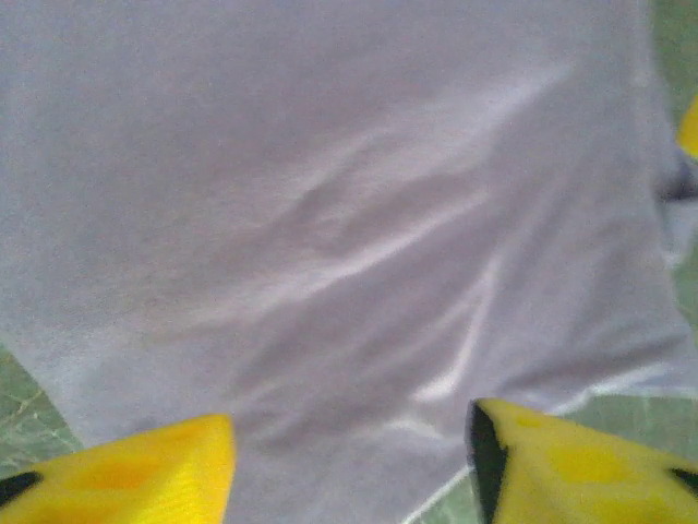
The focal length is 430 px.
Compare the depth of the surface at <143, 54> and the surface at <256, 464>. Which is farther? surface at <256, 464>
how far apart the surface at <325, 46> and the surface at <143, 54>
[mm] 49
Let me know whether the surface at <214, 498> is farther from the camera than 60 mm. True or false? True.
